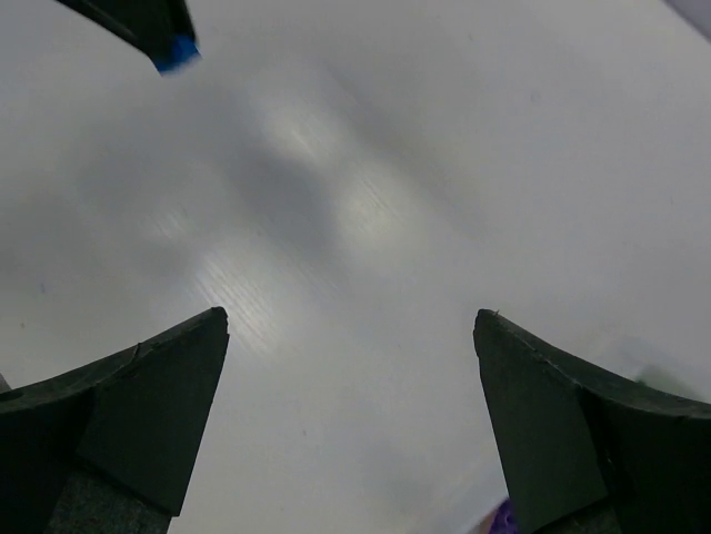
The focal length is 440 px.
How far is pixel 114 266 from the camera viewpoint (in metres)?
0.422

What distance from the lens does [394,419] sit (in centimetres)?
38.1

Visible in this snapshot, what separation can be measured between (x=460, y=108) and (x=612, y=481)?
38.8 centimetres

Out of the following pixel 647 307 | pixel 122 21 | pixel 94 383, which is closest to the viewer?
pixel 94 383

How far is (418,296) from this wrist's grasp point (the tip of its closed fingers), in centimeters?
24.8

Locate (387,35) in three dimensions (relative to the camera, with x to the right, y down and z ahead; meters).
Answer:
(0.022, -0.223, 0.421)

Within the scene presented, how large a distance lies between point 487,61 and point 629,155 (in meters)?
0.155

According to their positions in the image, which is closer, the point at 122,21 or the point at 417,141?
the point at 122,21

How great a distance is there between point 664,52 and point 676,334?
10.00 inches

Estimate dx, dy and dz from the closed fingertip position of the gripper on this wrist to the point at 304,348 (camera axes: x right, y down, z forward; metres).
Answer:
(-0.048, 0.058, 0.246)

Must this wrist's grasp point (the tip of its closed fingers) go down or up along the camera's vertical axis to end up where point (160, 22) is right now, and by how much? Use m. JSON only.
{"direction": "up", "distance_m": 0.111}

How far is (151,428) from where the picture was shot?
0.320 feet

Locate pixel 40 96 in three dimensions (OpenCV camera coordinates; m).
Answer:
(-0.338, -0.176, 0.451)

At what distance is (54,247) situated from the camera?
1.412 ft

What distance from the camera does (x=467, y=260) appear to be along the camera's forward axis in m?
0.390

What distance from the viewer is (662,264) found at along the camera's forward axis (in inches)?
14.74

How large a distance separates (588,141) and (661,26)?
0.129 metres

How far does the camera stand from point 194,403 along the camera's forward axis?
4.79 inches

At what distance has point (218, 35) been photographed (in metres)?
0.438

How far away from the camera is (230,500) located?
1.269 ft

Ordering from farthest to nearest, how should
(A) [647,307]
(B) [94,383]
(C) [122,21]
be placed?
(A) [647,307] → (C) [122,21] → (B) [94,383]

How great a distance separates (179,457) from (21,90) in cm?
51.8

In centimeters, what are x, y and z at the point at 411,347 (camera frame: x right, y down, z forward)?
(4.2, 7.3, 38.7)

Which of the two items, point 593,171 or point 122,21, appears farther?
point 593,171

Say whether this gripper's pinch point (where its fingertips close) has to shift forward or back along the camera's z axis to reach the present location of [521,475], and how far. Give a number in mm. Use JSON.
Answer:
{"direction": "back", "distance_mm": 45}

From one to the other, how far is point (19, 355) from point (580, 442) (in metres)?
0.513
